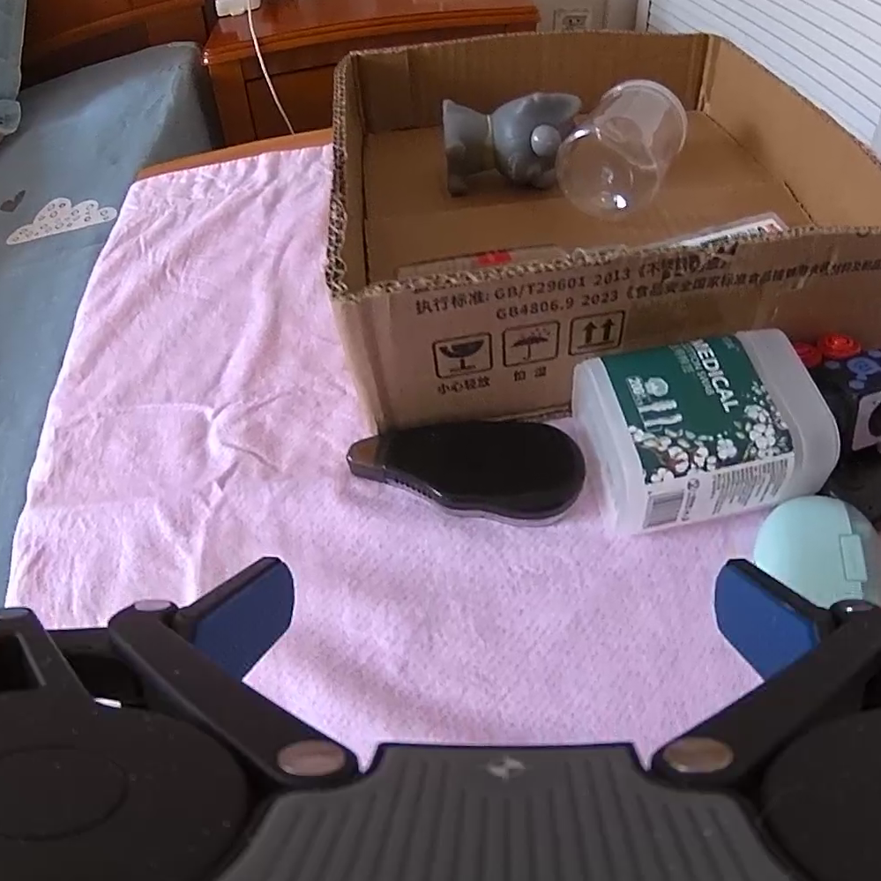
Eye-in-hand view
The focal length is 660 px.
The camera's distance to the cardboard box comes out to 214 mm.
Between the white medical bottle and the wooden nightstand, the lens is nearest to the white medical bottle.
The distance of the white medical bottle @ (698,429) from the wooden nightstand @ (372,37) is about 811 mm.
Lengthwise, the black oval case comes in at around 87 mm.
